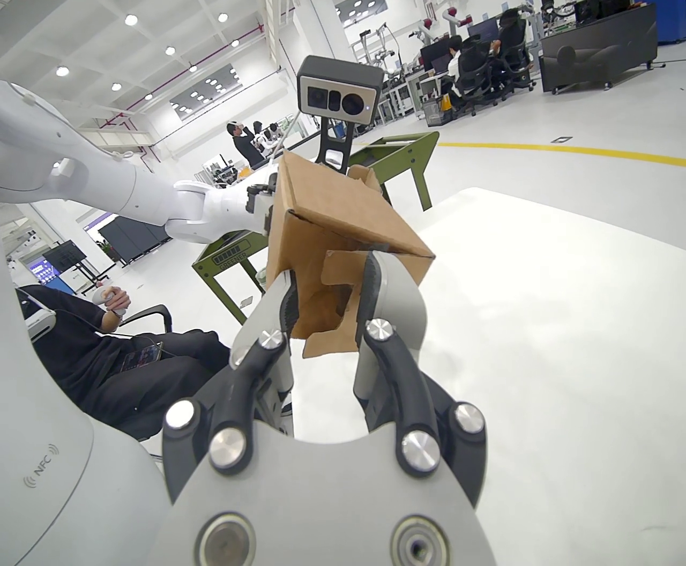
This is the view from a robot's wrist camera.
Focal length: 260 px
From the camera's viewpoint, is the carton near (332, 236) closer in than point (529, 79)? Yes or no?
Yes
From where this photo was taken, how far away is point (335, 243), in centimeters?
Depth: 13.7 cm.
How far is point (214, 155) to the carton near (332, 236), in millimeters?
Looks like 6608 mm.
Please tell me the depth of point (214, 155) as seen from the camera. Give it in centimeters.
The depth is 562.9 cm.
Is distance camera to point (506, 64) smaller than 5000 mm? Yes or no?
Yes
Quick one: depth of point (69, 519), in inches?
Depth: 7.7 in.
